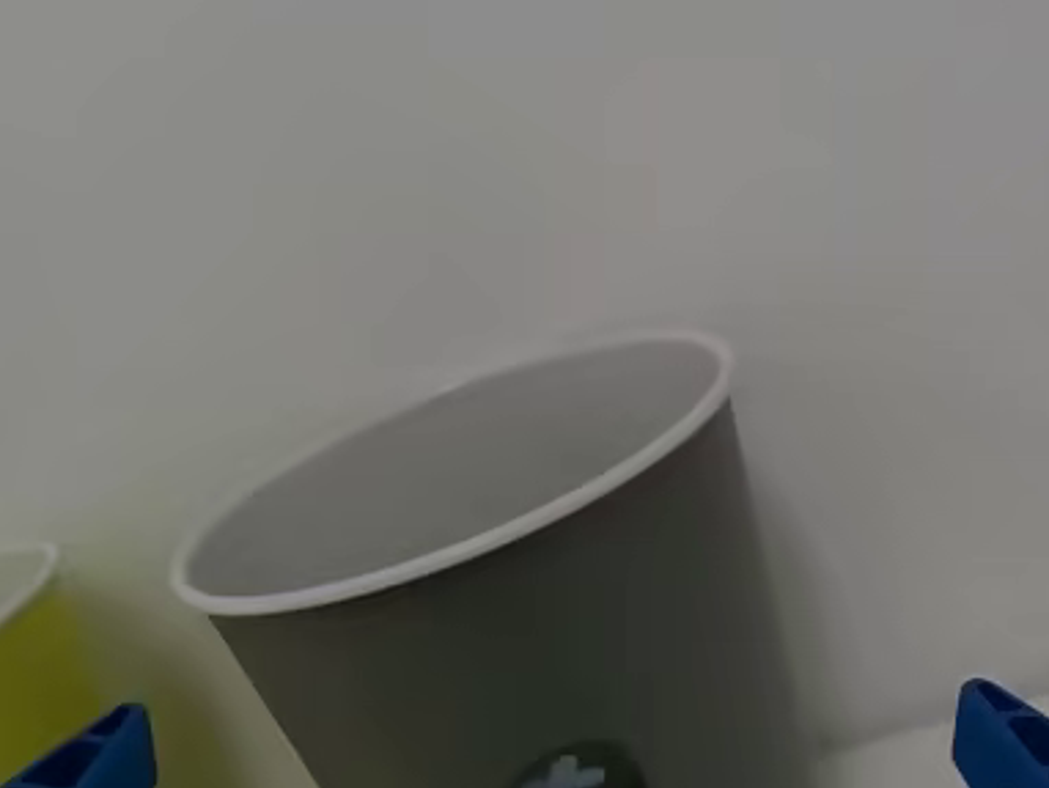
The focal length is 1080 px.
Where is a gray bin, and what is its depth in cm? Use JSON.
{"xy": [429, 608], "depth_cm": 29.3}
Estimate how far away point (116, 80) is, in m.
0.455
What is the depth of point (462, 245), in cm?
46.4
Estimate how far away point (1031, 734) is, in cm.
13.1
